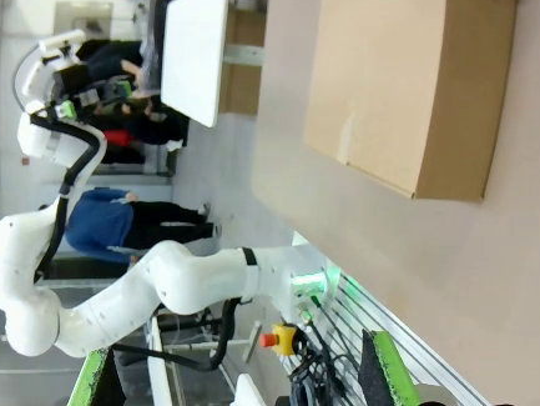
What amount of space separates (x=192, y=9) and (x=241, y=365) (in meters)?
2.675

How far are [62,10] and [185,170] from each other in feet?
7.909

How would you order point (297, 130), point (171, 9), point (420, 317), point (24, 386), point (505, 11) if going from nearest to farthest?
1. point (505, 11)
2. point (420, 317)
3. point (297, 130)
4. point (171, 9)
5. point (24, 386)

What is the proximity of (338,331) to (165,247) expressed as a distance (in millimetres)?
412

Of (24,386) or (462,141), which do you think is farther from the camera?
(24,386)

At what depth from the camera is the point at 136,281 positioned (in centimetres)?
93.0

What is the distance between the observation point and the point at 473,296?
473 millimetres

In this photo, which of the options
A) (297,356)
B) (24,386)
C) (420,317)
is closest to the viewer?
(420,317)

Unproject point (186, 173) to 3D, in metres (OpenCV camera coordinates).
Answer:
(-0.948, -0.349, 5.137)

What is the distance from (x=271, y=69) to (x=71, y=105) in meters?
0.475

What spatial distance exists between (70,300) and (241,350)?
99.33 inches

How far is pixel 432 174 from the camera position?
425 mm

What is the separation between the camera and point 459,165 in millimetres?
435

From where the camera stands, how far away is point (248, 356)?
3329 mm

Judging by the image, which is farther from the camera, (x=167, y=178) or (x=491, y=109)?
(x=167, y=178)

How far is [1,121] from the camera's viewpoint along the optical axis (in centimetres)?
454.0

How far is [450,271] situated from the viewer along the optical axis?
0.510 metres

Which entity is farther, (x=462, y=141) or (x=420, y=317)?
(x=420, y=317)

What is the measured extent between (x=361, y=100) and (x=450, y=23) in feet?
0.505

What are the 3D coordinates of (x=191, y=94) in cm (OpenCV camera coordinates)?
(-32.4, -46.3, 187.1)

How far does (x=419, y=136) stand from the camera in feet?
1.371

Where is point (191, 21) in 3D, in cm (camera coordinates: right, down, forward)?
(-33.3, -81.6, 191.2)

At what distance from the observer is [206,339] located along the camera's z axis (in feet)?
12.562
